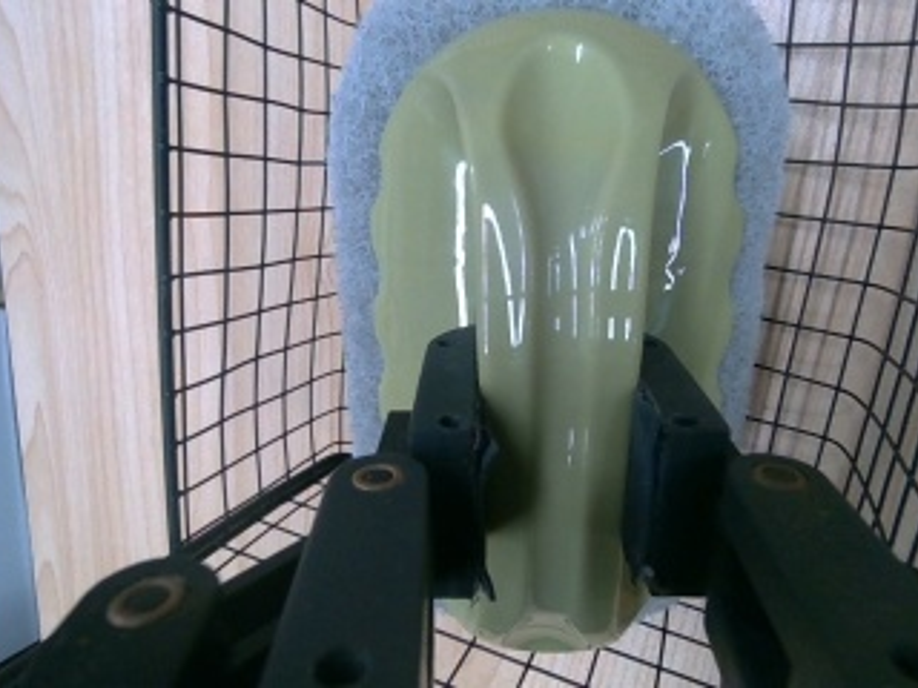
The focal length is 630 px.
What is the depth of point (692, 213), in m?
0.09
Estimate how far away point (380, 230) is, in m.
0.10
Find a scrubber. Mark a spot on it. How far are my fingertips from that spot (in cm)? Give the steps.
Where the fingertips would meet: at (532, 385), depth ≈ 11.4 cm
Scrubber: at (560, 130), depth ≈ 7.8 cm
Ahead = object depth − fingertip depth = 7.8 − 11.4 = -3.6 cm
Right of the fingertips ≈ 0.1 cm
Down from the fingertips ≈ -3.4 cm
Distance = √(ahead² + right² + down²) = √((-3.6)² + 0.1² + (-3.4)²) = 5.0 cm
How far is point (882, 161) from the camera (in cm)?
14.2
